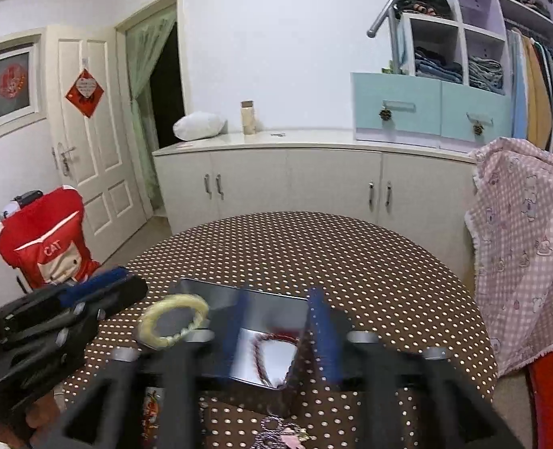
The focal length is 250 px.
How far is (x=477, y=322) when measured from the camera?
0.21 metres

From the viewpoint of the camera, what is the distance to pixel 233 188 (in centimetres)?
112.7

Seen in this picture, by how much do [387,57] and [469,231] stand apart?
3.118ft

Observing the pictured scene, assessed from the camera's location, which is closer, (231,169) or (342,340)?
(342,340)

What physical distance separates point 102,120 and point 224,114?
1.08 meters

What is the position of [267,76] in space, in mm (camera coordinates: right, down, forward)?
(-55, -864, 1259)

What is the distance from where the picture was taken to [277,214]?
51.7 centimetres

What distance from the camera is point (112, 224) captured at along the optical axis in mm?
1749

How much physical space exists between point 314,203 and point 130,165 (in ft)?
6.00

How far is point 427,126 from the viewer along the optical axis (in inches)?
31.55

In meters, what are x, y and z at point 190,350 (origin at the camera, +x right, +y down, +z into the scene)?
(-0.030, 0.044, 0.075)

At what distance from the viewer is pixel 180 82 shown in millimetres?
1862

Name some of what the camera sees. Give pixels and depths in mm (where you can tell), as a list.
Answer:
- dark red beaded bracelet [266,352]
- shallow grey metal tray [278,308]: 227 mm
- pink charm chain [275,444]

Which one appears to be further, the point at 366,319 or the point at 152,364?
the point at 366,319

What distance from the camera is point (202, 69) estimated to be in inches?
53.49

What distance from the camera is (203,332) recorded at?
0.09 meters

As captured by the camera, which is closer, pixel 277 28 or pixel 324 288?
pixel 324 288

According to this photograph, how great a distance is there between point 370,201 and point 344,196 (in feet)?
0.35
